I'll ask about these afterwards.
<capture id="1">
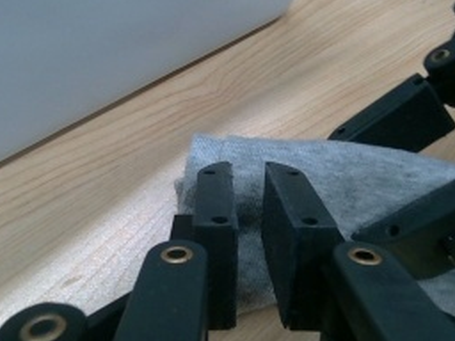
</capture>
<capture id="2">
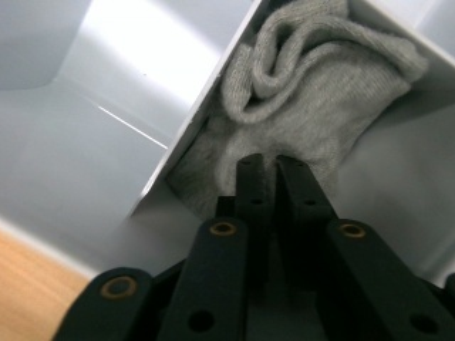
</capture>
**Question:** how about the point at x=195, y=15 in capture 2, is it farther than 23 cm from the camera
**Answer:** No

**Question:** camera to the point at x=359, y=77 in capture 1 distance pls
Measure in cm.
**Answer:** Maybe 21.6 cm.

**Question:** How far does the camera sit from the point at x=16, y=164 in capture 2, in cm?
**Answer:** It's about 7.6 cm away.

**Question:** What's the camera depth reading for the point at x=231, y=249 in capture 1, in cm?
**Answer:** Its depth is about 7.4 cm.

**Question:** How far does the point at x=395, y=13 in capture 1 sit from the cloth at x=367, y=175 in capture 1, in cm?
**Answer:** Looks like 22.7 cm.

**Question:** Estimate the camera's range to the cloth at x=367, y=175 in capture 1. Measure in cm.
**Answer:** I'd estimate 9.9 cm.

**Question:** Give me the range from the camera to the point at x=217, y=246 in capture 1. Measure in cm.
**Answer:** The camera is 7.4 cm from the point at x=217, y=246 in capture 1.

